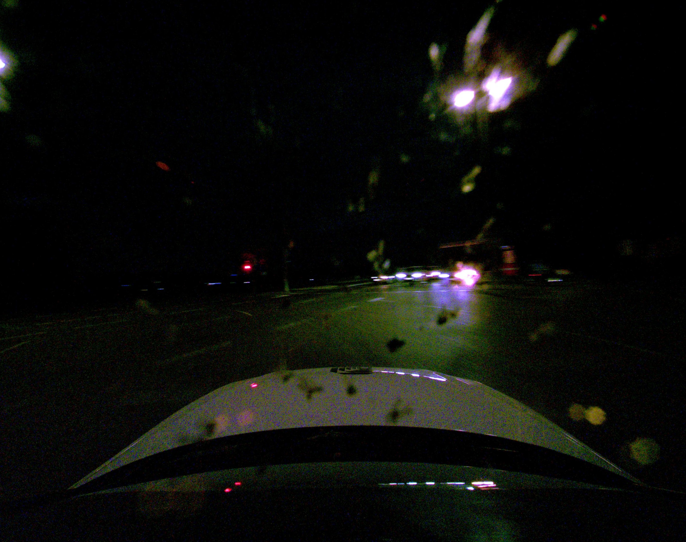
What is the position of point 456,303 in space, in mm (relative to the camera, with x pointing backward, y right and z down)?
(-10123, 4276, 1339)

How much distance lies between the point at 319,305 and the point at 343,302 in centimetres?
123

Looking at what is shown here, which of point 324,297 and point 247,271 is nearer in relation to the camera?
point 324,297

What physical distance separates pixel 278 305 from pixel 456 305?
320 inches

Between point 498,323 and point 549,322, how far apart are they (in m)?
1.16

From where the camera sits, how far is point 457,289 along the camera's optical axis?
15.8 meters

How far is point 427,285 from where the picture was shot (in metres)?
21.1

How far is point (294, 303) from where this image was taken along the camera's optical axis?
12992mm

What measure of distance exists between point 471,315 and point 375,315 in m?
2.92

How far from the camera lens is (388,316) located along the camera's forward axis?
27.1 ft

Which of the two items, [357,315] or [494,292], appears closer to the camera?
[357,315]

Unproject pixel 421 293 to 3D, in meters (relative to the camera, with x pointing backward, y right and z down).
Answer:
(-14.96, 4.29, 1.36)

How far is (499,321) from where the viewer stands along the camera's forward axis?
680 cm

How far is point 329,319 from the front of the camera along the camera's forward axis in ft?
27.1

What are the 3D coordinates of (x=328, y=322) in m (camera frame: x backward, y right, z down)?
(-7.84, -0.58, 1.60)

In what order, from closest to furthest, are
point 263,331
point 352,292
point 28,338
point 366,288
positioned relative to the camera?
point 263,331, point 28,338, point 352,292, point 366,288

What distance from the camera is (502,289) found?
14080 millimetres

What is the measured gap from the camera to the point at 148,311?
12.7 meters

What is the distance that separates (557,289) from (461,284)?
781cm

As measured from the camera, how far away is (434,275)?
29.1 m

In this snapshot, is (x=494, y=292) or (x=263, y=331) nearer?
(x=263, y=331)

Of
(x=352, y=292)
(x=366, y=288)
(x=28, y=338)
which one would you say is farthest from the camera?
(x=366, y=288)

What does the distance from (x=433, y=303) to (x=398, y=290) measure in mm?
7037
